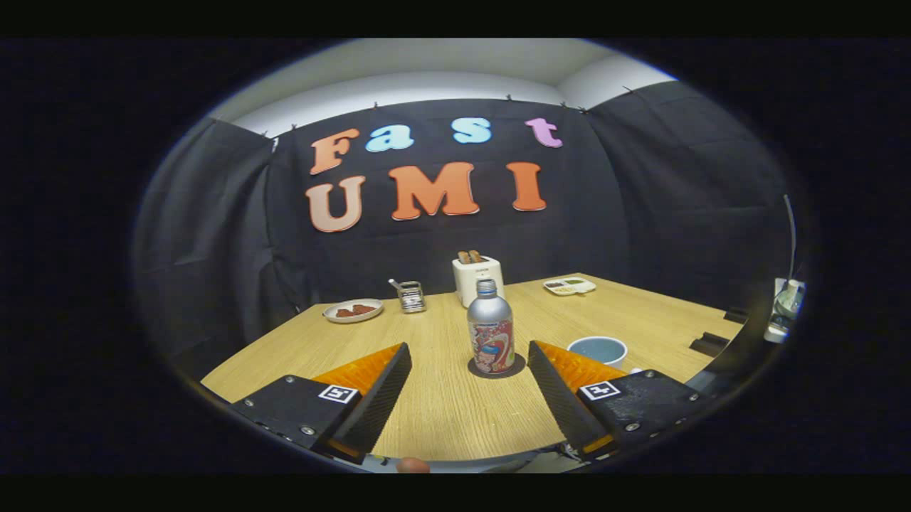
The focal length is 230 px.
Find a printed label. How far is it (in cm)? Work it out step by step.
Position in the image: (490, 329)
Endpoints: (472, 348), (513, 345)
Apparent span = √((513 - 472)² + (348 - 345)²) = 41 px
Real span ≈ 6.0 cm
Distance = focal length · real span / apparent span = 230 · 6.0 / 41 = 33.7 cm
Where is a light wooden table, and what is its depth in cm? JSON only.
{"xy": [441, 419], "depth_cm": 23.4}
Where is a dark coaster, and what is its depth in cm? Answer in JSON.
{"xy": [518, 366], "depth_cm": 33.6}
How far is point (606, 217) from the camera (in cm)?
93.5
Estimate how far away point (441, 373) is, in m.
0.347
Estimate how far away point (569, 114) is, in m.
0.844
